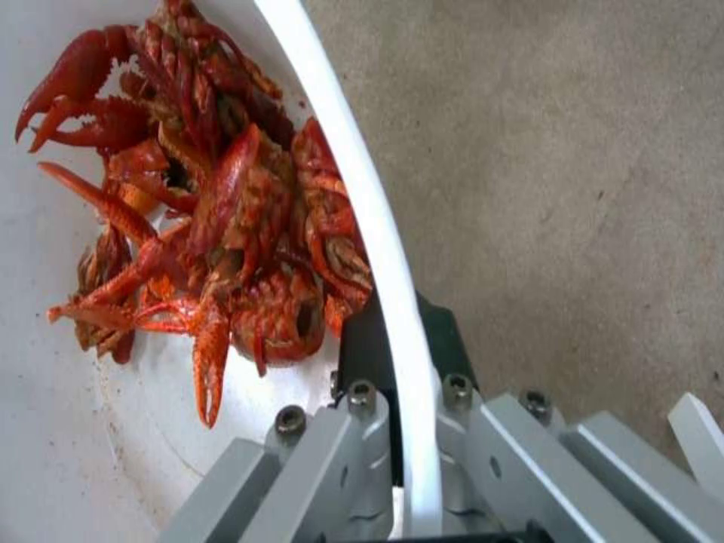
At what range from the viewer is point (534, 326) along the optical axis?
0.693 metres

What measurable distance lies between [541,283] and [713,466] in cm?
31.5

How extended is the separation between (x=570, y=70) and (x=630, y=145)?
13.5cm

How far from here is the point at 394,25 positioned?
67.1cm

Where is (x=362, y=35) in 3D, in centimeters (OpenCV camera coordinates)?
(0.5, -33.6, 69.2)

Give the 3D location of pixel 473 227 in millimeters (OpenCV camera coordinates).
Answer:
(217, -63, 699)

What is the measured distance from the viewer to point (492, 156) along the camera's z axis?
0.665 meters

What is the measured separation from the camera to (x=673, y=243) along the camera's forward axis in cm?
58.8

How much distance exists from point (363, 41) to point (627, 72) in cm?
43.9

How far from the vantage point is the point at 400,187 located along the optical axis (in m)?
0.731

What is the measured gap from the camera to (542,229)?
0.659 meters

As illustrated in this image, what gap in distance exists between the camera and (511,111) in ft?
2.100

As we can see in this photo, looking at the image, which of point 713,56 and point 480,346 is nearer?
point 713,56

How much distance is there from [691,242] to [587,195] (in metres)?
0.160

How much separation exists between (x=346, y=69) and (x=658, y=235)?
586 mm

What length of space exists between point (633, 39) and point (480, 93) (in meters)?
0.229

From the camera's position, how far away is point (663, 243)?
0.593 metres

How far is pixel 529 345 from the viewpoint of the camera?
701 millimetres

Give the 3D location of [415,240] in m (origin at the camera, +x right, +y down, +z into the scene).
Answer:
(0.113, -0.046, 0.742)
